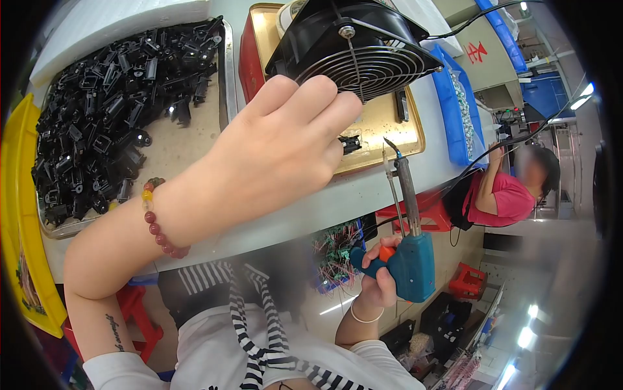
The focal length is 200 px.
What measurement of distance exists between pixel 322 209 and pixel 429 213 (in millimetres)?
969

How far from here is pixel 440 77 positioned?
15.61 inches

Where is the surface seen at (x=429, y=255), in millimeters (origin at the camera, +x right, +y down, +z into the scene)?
(129, 65, 170)

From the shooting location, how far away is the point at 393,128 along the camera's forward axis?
245mm

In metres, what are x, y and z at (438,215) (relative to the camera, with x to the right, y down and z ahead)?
(0.742, 0.128, 0.919)

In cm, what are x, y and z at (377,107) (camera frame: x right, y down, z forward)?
(9.5, -11.1, 23.2)

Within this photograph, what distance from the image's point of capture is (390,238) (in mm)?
225

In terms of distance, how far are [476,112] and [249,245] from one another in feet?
2.611

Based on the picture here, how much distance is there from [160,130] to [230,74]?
0.106m

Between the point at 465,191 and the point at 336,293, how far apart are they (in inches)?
31.14

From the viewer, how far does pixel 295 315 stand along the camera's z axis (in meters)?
0.724

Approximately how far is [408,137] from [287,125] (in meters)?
0.227

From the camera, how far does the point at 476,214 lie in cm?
70.4

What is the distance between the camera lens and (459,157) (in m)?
0.390

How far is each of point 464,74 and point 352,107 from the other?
77.6 cm

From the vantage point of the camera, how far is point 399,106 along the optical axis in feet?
0.804

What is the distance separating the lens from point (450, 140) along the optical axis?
41.5 centimetres

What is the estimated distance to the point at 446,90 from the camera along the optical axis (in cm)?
38.8
